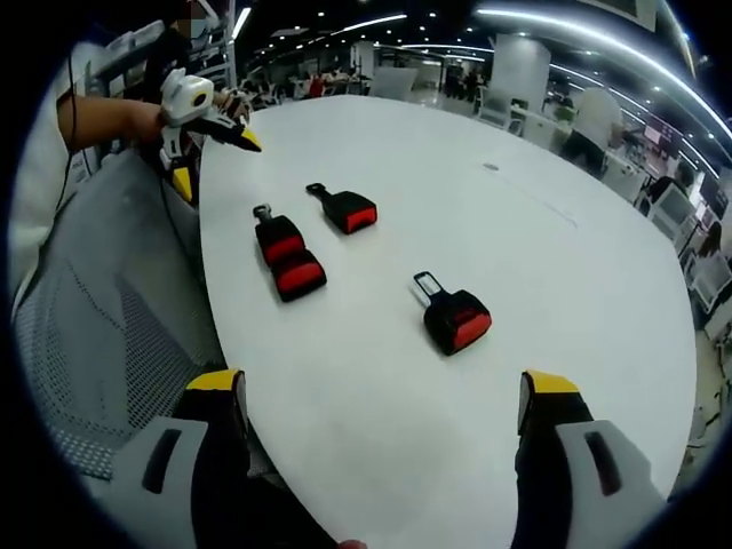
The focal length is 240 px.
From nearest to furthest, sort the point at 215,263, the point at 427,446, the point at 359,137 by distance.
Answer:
the point at 427,446 < the point at 215,263 < the point at 359,137

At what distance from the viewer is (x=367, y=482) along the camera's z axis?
0.13 m

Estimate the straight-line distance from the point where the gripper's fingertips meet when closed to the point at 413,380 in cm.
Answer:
8.0

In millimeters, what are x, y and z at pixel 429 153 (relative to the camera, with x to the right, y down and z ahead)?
(142, -310, 555)

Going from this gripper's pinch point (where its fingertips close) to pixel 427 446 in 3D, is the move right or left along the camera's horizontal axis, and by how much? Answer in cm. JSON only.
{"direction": "right", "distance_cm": 3.8}

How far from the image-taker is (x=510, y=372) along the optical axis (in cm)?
19.5

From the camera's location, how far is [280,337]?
0.22 m

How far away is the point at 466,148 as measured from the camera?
62.7 centimetres

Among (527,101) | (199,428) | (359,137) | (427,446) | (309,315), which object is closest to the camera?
(199,428)

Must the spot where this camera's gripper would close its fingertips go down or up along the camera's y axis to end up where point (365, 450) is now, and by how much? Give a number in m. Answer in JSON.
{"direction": "down", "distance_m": 0.072}

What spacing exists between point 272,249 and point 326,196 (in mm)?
164

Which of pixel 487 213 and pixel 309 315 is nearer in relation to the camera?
pixel 309 315

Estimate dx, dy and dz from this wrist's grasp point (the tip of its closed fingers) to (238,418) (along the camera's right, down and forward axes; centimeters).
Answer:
(-5.5, -0.8, -5.7)

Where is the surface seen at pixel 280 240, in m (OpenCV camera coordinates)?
(-0.107, -0.040, 0.263)

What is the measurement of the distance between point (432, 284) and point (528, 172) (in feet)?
1.92

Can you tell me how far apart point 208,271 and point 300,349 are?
0.18 metres

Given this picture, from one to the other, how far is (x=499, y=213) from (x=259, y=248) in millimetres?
405

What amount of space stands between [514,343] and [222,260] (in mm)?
372

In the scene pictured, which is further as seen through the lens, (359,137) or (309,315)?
(359,137)

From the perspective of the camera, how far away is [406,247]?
31.3cm

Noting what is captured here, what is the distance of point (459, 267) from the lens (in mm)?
292

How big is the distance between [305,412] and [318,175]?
0.42 m

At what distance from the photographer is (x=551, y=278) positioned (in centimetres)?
28.6

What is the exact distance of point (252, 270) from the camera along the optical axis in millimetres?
276

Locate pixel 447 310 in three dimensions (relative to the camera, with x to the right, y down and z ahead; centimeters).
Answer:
(6.9, 3.3, 21.7)

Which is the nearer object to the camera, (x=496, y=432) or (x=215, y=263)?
(x=496, y=432)

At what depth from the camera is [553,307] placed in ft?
0.82
